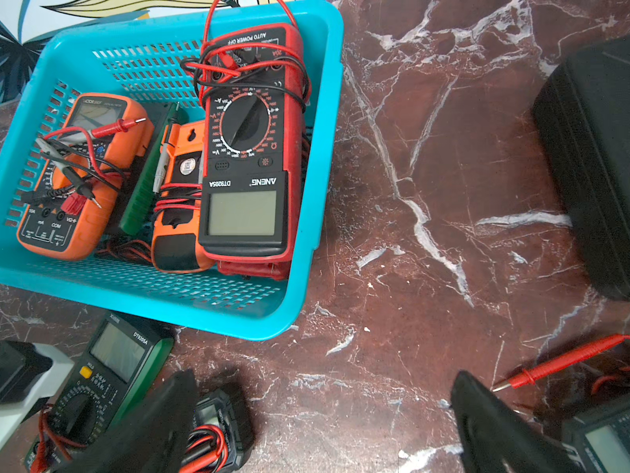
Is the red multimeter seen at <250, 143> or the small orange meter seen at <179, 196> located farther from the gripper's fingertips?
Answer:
small orange meter
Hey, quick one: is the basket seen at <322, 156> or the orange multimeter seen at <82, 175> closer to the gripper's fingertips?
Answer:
basket
